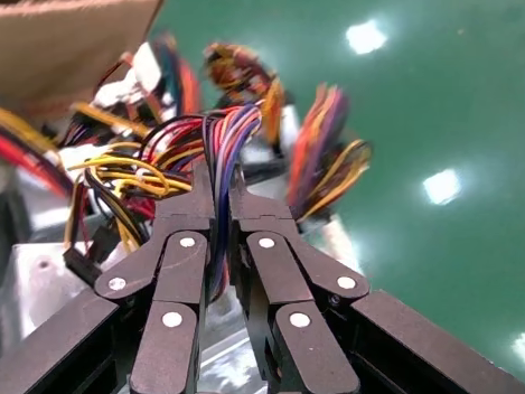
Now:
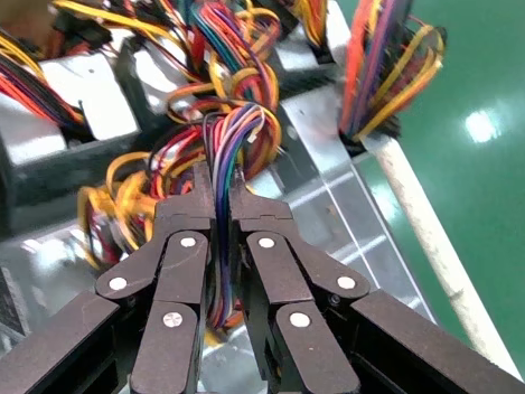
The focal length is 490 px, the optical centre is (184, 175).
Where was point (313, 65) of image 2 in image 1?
[269, 159]
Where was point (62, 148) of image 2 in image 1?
[70, 217]
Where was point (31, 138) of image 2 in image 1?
[48, 209]
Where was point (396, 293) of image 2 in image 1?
hidden
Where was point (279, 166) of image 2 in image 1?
hidden
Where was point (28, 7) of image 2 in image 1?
[46, 92]
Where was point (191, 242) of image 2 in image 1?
on the gripper
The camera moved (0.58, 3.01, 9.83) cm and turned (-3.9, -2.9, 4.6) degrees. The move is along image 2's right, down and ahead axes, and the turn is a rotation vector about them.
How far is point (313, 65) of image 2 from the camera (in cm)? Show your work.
In image 1: (269, 159)
Lens distortion: small
With the camera's turn undone = (269, 159) rotated by (3.9, 2.9, -4.6) degrees = (292, 117)
Parallax in y = 117 - 65 = 52 px
Pixels from centre = 117 - 175 = -58 px
Depth = (focal length × move down - pixels from centre × move ahead) / parallax = (490 × 3.01 - (-58) × 9.83) / 52 = (1474.9 - (-570.14)) / 52 = 2045.04 / 52 = 39.3 cm
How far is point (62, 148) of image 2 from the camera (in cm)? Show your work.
In image 1: (70, 217)
Lens distortion: small
With the camera's turn undone = (70, 217) rotated by (3.9, 2.9, -4.6) degrees = (99, 191)
Parallax in y = 191 - 148 = 43 px
Pixels from centre = 191 - 175 = 16 px
Depth = (focal length × move down - pixels from centre × move ahead) / parallax = (490 × 3.01 - 16 × 9.83) / 43 = (1474.9 - 157.28) / 43 = 1317.62 / 43 = 30.6 cm
